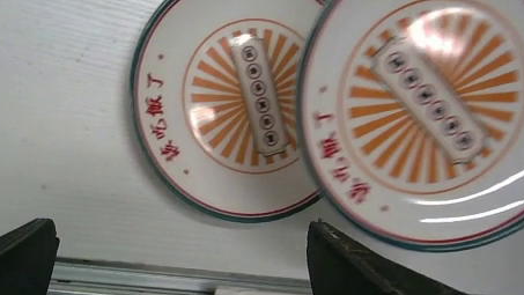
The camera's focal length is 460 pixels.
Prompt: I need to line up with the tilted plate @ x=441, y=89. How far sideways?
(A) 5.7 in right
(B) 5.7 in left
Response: A

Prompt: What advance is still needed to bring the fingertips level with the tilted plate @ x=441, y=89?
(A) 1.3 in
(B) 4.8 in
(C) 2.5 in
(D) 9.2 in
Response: B

